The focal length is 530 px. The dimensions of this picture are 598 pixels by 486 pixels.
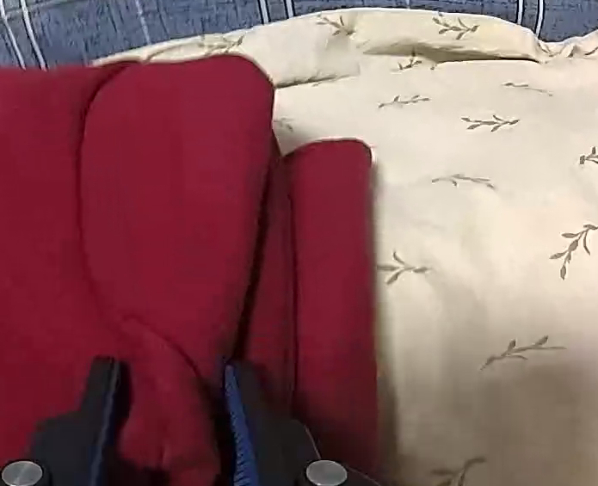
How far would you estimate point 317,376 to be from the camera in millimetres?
132

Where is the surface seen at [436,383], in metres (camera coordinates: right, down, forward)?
(0.040, 0.039, 0.142)

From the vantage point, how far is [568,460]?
0.121 m

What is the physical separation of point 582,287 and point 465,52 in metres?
0.165

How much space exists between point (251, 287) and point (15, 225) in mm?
73

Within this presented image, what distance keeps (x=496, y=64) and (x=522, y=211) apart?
0.403 feet

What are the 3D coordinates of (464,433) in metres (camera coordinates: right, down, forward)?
(0.046, 0.050, 0.131)

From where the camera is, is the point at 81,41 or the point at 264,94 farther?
the point at 81,41

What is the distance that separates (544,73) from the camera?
25.8cm

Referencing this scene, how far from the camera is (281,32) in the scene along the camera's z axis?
27.6cm

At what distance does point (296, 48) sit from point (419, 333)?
183 millimetres

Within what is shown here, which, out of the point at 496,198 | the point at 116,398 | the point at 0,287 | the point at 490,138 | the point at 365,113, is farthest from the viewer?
the point at 365,113

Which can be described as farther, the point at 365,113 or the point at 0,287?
the point at 365,113

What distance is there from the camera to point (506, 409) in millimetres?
134

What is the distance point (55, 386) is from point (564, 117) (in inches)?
9.06

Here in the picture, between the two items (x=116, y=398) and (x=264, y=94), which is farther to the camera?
(x=264, y=94)

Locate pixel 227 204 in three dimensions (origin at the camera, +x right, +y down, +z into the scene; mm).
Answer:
(-19, -10, 139)

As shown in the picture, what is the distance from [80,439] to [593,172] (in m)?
0.201

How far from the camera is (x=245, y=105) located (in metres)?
0.167

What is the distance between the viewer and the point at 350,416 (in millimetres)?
127

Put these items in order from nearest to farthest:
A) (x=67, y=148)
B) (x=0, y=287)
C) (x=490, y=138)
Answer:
(x=0, y=287)
(x=67, y=148)
(x=490, y=138)

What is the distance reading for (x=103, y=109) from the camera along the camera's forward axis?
16.7 cm

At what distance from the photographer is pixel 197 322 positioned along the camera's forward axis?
0.385 feet
